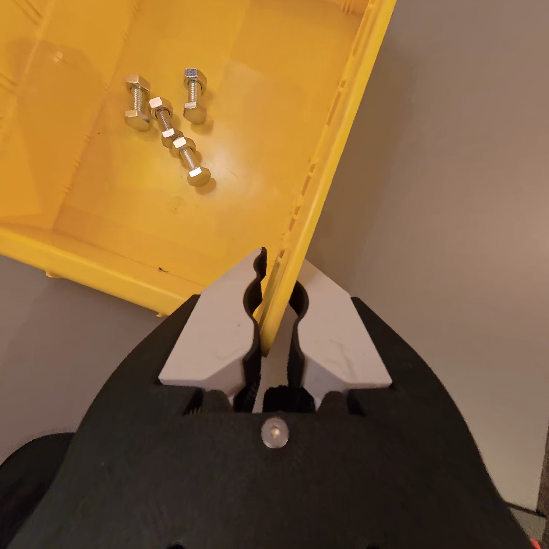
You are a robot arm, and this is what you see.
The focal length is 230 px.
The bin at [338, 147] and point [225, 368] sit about 3.8 inches from each other.
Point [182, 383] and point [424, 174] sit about 9.0 inches from each other.
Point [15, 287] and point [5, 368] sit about 2.7 inches from each other.
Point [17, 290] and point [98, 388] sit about 4.3 inches from each other.
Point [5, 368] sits 7.6 inches from the camera.
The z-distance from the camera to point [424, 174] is 7.6 inches.
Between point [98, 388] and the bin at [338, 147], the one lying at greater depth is point [98, 388].
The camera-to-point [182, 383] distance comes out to 2.5 inches.
